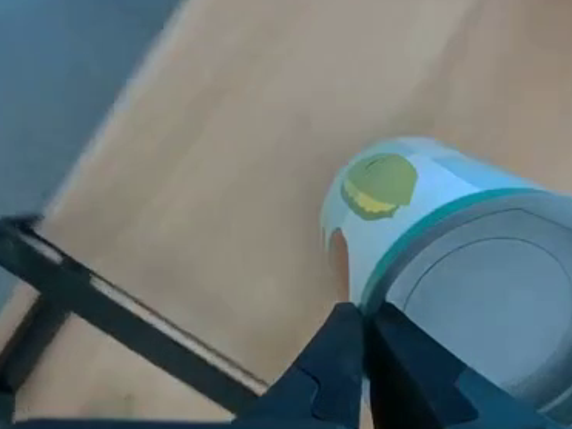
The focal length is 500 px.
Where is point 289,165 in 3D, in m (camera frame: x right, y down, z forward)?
(0.002, -0.019, 0.194)

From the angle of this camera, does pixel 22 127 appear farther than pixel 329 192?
Yes

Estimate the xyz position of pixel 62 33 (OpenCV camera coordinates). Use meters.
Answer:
(-0.489, -0.397, 1.139)

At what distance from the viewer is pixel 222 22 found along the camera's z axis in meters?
0.190

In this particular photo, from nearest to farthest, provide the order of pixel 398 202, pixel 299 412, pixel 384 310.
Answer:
1. pixel 299 412
2. pixel 384 310
3. pixel 398 202

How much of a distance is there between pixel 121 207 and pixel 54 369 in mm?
222

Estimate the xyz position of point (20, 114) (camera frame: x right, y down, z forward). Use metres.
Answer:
(-0.590, -0.221, 1.155)

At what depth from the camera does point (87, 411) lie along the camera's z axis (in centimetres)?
36.0

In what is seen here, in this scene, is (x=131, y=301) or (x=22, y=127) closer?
(x=131, y=301)

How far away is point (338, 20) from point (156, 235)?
0.107 metres

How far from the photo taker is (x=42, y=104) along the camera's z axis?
1152 mm

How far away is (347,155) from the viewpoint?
0.193 metres

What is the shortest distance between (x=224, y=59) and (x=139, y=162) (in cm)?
5.0

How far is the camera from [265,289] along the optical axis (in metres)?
0.197

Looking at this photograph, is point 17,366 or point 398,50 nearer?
point 398,50

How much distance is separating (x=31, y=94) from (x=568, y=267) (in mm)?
1242

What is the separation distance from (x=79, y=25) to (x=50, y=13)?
0.067 metres

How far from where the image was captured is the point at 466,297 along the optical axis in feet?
0.391

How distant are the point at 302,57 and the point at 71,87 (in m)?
1.093

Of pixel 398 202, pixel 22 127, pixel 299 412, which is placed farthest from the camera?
pixel 22 127

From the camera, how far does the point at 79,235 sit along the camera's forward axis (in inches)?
7.72

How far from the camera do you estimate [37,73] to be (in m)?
1.146

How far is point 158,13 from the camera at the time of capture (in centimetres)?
113.1
